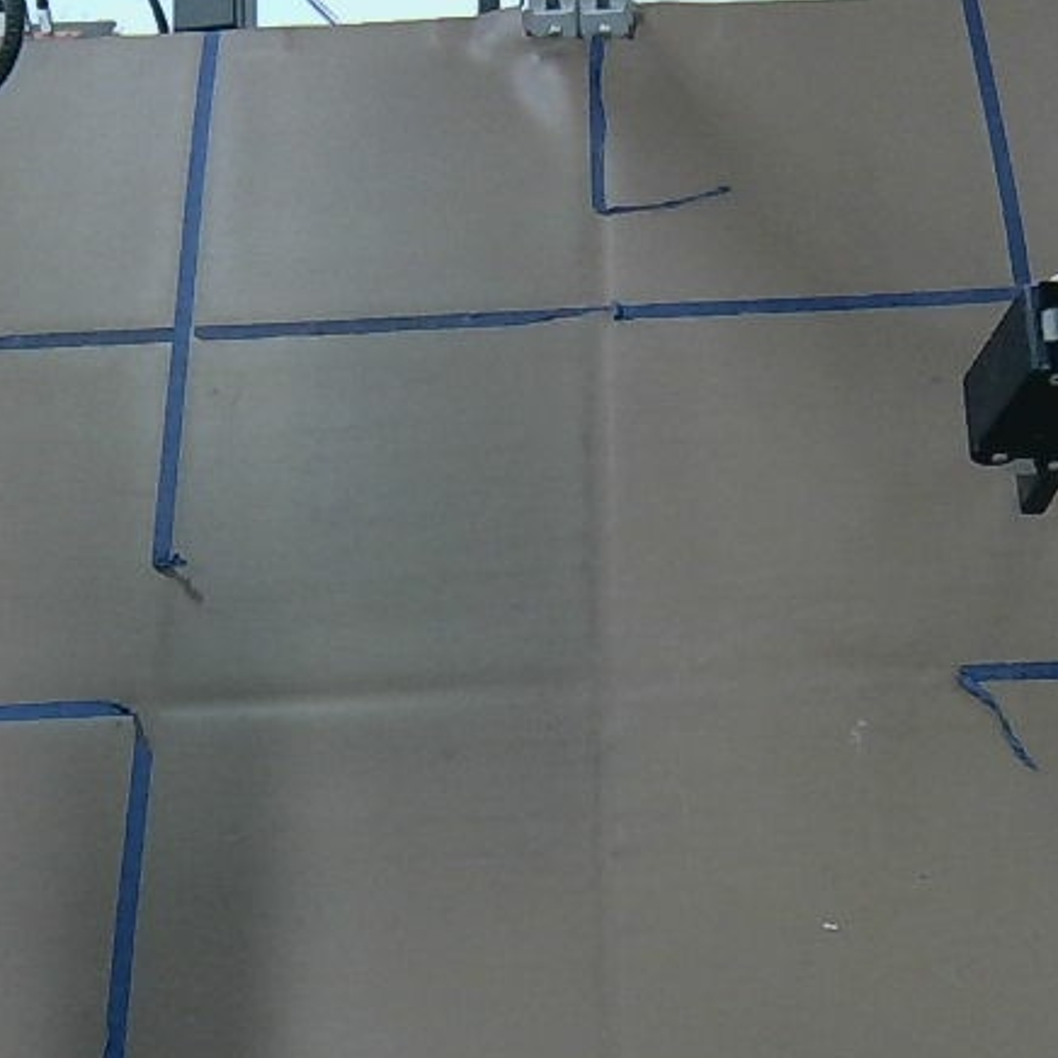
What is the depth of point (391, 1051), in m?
0.809
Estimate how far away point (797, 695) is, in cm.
87.5
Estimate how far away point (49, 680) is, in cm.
90.5
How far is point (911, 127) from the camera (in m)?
1.030
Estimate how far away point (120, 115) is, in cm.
106.8
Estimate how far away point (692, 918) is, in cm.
83.2
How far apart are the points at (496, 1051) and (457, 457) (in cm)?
33.5
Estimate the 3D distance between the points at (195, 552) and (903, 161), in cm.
48.2
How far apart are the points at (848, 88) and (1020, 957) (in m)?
0.554
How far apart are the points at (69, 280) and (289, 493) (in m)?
0.210
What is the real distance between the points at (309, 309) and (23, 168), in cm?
22.0
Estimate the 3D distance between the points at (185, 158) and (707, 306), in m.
0.340
